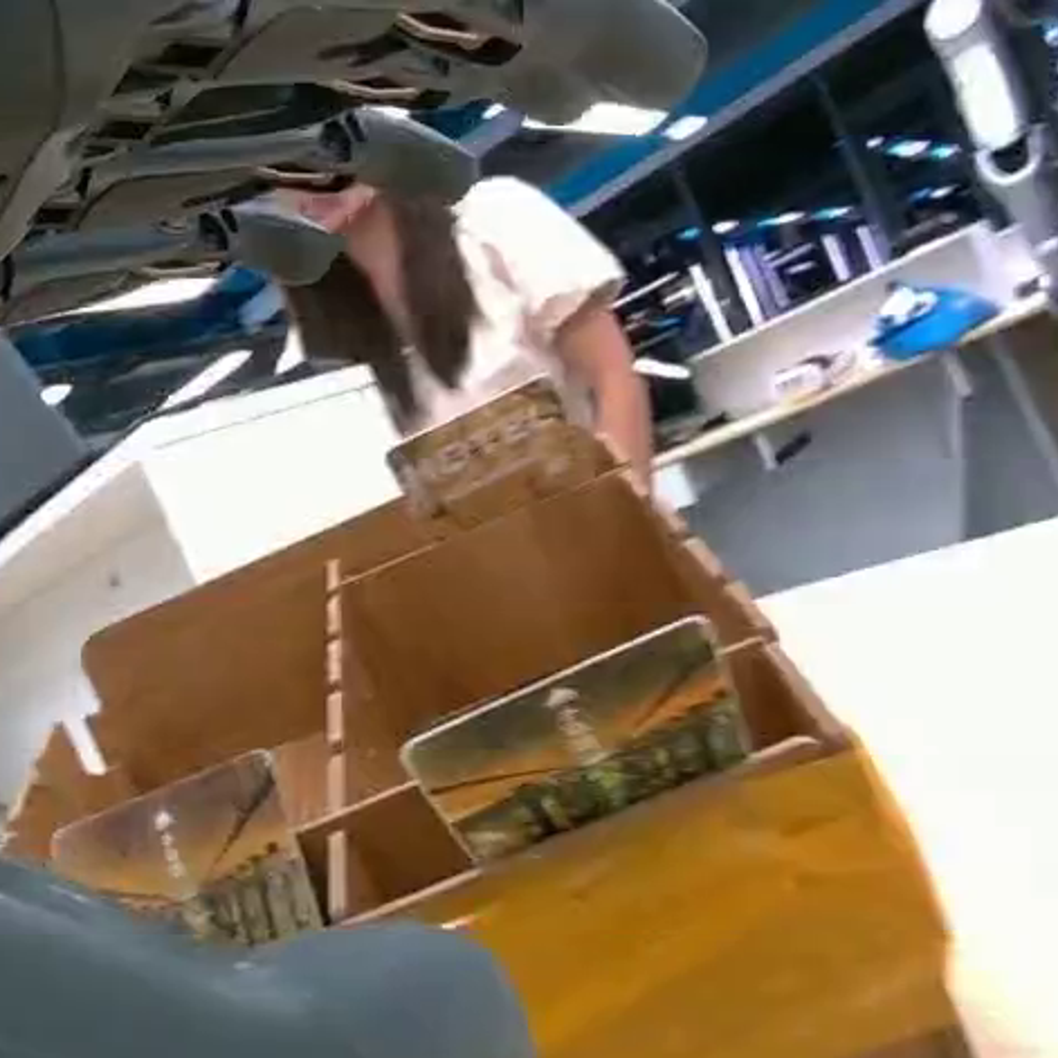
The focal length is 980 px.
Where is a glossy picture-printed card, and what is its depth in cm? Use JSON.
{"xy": [618, 728], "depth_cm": 16.2}
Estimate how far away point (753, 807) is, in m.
0.17
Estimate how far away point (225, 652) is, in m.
0.33
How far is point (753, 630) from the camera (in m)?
0.21
